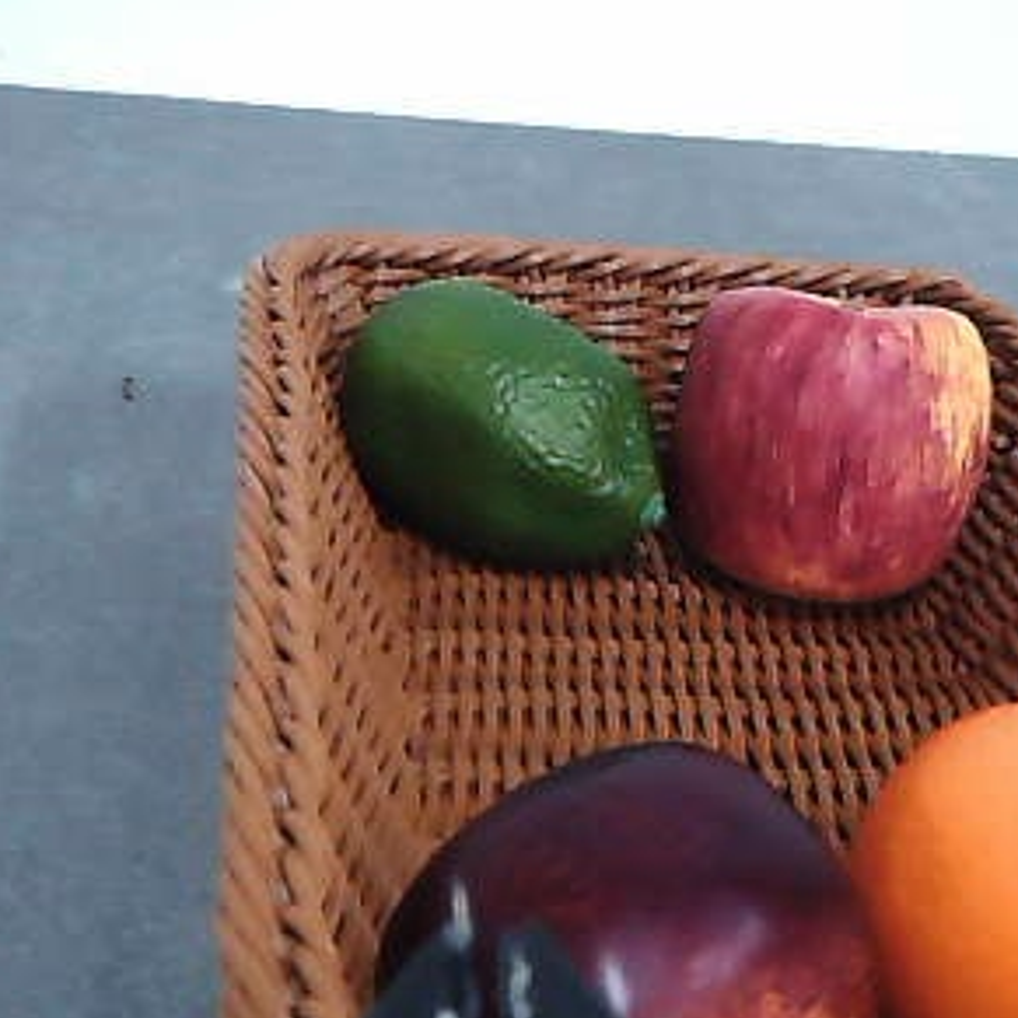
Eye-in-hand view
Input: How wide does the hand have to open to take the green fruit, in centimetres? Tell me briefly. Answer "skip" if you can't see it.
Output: I'd say 8.1 cm.
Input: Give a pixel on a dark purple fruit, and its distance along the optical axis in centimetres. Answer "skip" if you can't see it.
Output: x=673, y=932, 20.0 cm
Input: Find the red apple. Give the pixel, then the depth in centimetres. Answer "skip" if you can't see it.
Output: x=827, y=435, 33.5 cm
